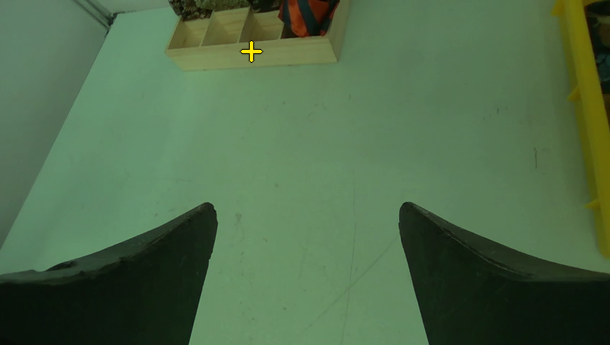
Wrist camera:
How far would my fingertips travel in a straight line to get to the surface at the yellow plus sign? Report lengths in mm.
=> 419 millimetres
